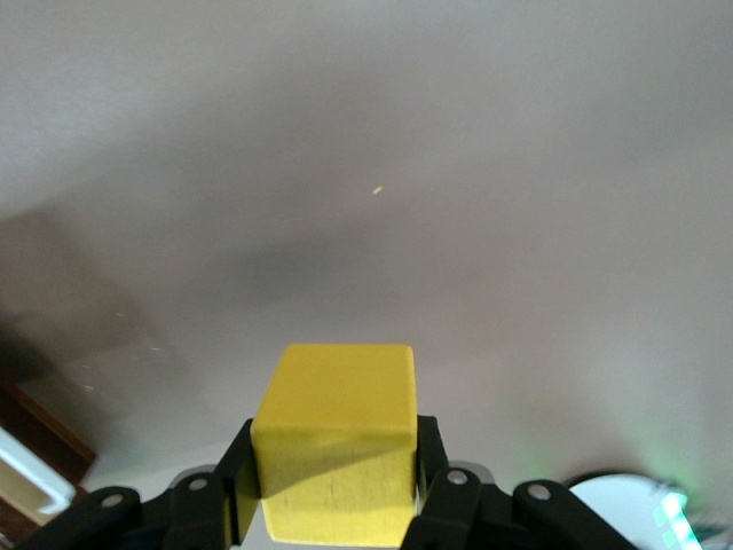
- Can you tell how far the spot at (469,249) is from the camera, in cm? Leave out the unit.
= 41.8
- Quick sanity check: the spot at (488,432) more than 110 cm out from the camera? Reply YES or NO.
= NO
- Is the spot at (116,204) farther from the camera than the spot at (633,386), or is it the other way around?
= spot at (633,386)
- Depth to the spot at (102,280), please. Measure in cm. Leave out the unit.
= 45.7
- Find the real distance, not the image one, between the spot at (561,177) and the spot at (488,432). Measure in cm. Leave out the unit.
= 33.2
- How far back from the lens is the spot at (561,177), in cm? Leave out the unit.
= 37.7
